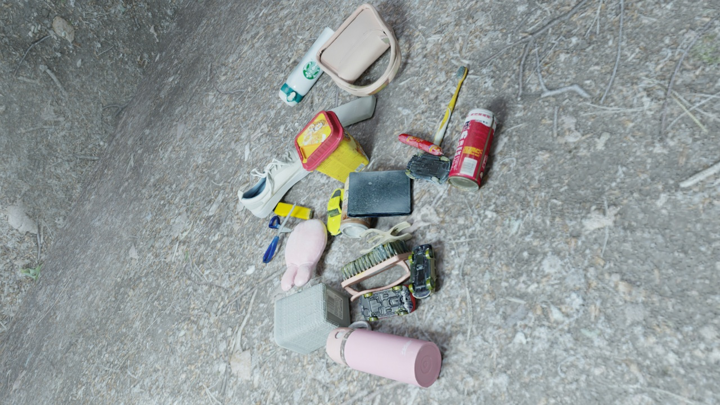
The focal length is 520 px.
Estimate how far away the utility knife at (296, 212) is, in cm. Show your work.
Edges: (274, 208), (311, 215)
True span across the view ≈ 8.7 cm
Span in the image = sqrt((311 - 274)^2 + (215 - 208)^2) = 38 px
Depth = focal length * true span / span in the image = 520 * 8.7 / 38 = 119.1 cm
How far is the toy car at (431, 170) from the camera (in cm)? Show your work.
Edges: (407, 163), (449, 171)
True span across the view ≈ 7.7 cm
Span in the image = sqrt((449 - 407)^2 + (171 - 163)^2) = 43 px
Depth = focal length * true span / span in the image = 520 * 7.7 / 43 = 93.1 cm
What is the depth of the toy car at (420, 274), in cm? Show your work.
Edges: (423, 244), (422, 298)
True span across the view ≈ 8.8 cm
Span in the image = sqrt((423 - 422)^2 + (298 - 244)^2) = 54 px
Depth = focal length * true span / span in the image = 520 * 8.8 / 54 = 84.7 cm
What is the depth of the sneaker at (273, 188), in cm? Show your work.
Edges: (297, 152), (244, 207)
True span across the view ≈ 17.9 cm
Span in the image = sqrt((297 - 244)^2 + (207 - 152)^2) = 76 px
Depth = focal length * true span / span in the image = 520 * 17.9 / 76 = 122.5 cm
